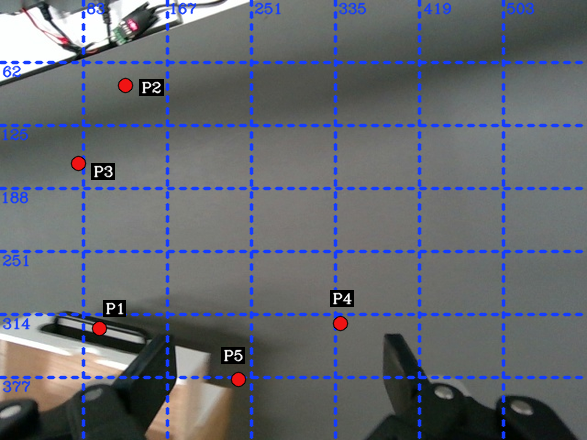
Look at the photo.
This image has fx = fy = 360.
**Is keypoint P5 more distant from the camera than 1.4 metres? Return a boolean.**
False

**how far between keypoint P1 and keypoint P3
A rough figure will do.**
0.33 metres.

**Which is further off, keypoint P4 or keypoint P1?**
Keypoint P4.

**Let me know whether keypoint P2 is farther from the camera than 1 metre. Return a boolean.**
False

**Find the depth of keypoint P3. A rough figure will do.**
0.68 metres.

